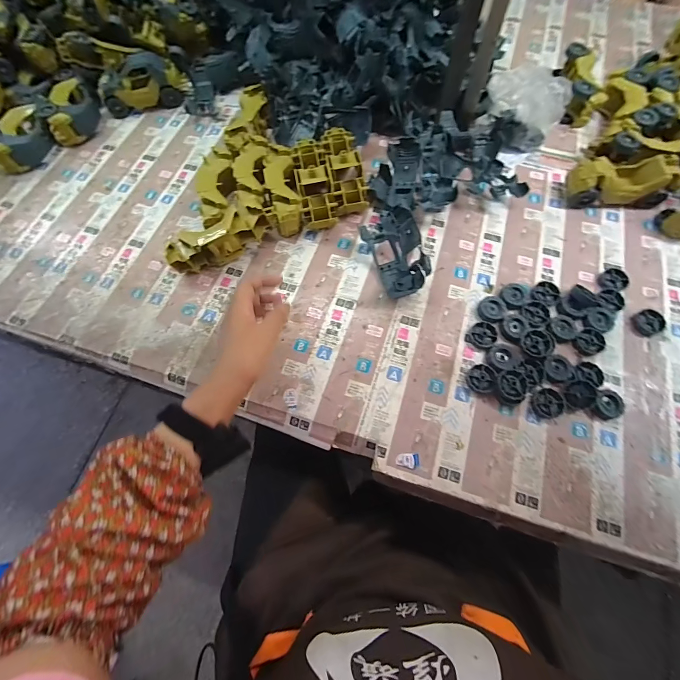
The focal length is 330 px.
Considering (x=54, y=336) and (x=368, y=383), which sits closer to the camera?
(x=368, y=383)

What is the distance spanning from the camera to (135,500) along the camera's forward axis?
26.4 cm

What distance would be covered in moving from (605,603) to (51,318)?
4.956ft

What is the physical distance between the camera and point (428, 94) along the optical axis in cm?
59.2

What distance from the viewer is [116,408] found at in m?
1.225

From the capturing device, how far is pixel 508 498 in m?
0.397

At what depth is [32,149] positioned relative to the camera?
0.629 meters

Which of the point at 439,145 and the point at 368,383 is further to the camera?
the point at 439,145

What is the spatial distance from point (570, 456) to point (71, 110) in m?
1.036

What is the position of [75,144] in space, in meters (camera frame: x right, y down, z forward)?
(-0.536, -0.396, 0.662)

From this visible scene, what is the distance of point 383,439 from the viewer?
0.426 metres

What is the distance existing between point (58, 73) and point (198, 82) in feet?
0.890

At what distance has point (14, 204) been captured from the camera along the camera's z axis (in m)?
0.613

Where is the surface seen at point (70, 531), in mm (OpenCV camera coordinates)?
(-204, 145, 247)

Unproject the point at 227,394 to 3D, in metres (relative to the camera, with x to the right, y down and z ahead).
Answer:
(-0.109, 0.052, 0.316)

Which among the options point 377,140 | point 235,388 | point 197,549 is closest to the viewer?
point 235,388

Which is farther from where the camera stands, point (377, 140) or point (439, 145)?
point (377, 140)

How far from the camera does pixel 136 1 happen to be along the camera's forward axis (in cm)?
65.0

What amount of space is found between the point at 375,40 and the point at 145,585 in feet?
2.622

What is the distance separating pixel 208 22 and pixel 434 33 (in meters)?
0.506

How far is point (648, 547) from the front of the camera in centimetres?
38.0

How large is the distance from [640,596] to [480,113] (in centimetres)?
131.9

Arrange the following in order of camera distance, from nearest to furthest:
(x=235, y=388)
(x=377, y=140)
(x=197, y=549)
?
(x=235, y=388) → (x=377, y=140) → (x=197, y=549)
